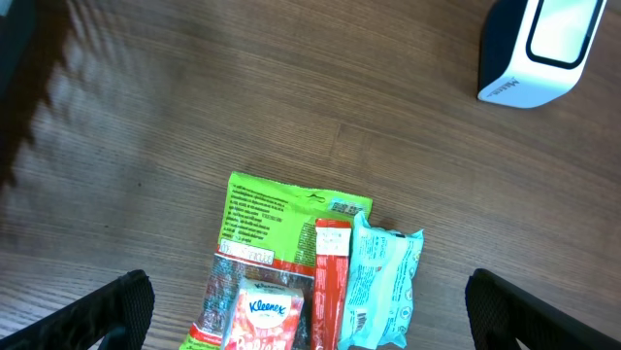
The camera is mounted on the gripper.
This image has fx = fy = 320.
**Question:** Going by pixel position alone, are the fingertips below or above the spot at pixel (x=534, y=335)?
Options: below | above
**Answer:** above

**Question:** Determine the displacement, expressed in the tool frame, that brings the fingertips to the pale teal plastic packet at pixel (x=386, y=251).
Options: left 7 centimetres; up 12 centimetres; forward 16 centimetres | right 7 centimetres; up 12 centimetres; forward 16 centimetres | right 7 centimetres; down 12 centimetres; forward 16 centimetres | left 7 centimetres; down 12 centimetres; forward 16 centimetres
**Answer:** right 7 centimetres; down 12 centimetres; forward 16 centimetres

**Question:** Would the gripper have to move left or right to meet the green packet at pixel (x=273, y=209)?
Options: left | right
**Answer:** left

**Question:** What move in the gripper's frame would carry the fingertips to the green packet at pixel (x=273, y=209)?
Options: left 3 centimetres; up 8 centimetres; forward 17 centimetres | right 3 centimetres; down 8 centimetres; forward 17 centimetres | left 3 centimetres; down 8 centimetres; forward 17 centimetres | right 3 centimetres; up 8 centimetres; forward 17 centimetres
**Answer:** left 3 centimetres; down 8 centimetres; forward 17 centimetres

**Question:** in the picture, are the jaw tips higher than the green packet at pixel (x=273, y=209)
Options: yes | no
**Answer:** no

